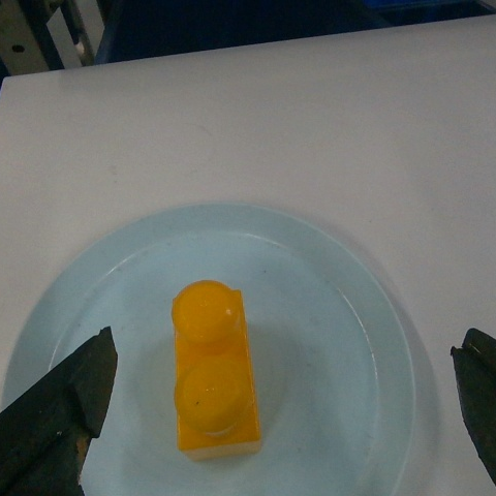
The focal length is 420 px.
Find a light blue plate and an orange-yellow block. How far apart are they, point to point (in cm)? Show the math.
Light blue plate: pixel (332, 359), depth: about 20.1 cm
Orange-yellow block: pixel (214, 390), depth: about 14.2 cm
Gap in the image plane: about 5.2 cm
Depth gap = 20.1 - 14.2 = 5.9 cm
Distance = sqrt(gap in the image plane^2 + depth gap^2) = sqrt(5.2^2 + 5.9^2) = 7.9 cm
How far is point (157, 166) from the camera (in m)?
0.28
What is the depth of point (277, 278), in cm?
22.6
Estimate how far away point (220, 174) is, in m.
0.28
